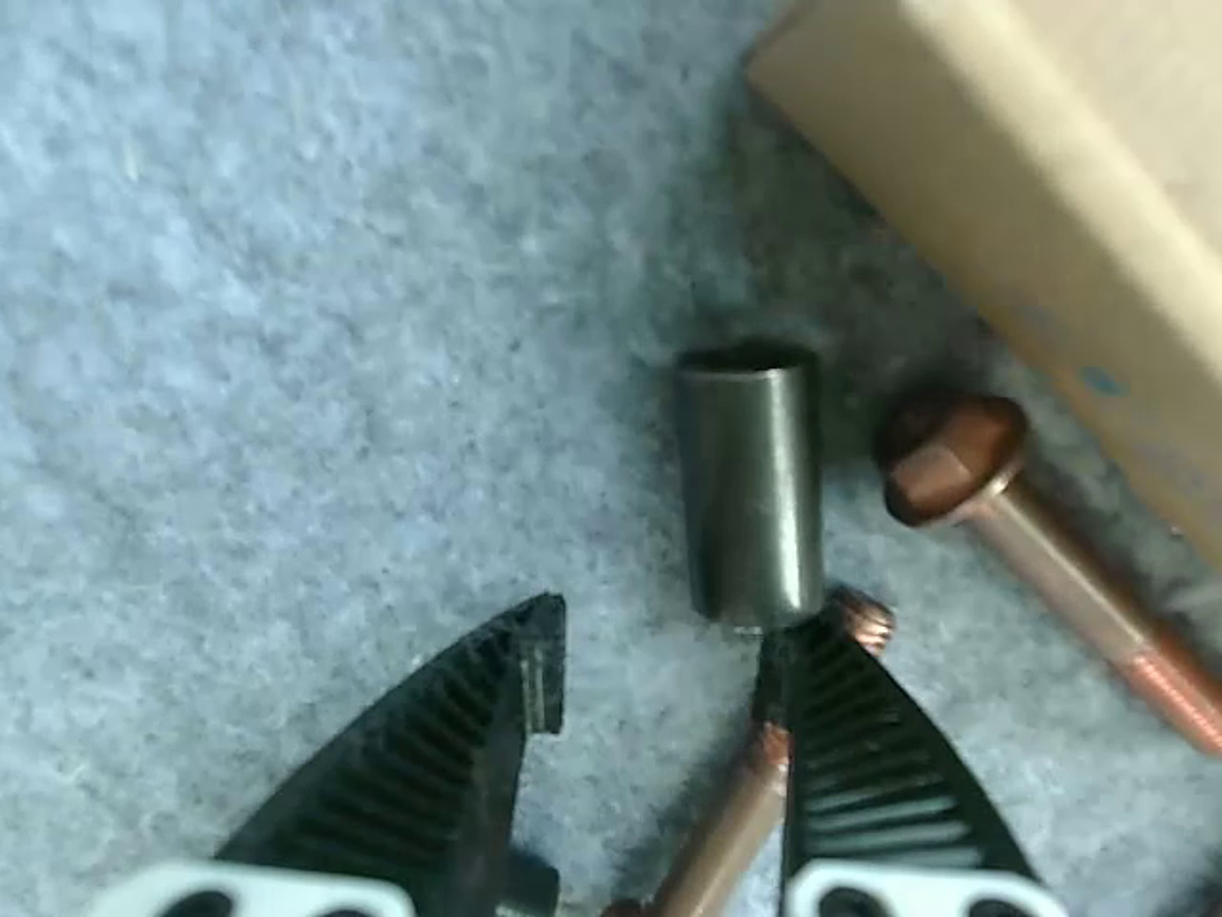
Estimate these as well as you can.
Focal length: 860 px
The estimated length of the dark metal sleeve @ 751,490 is 4 cm.
The breadth of the dark metal sleeve @ 751,490 is about 2 cm.
The camera's distance to the copper-coloured hex-head bolt @ 1041,554 comes out to 11 cm.
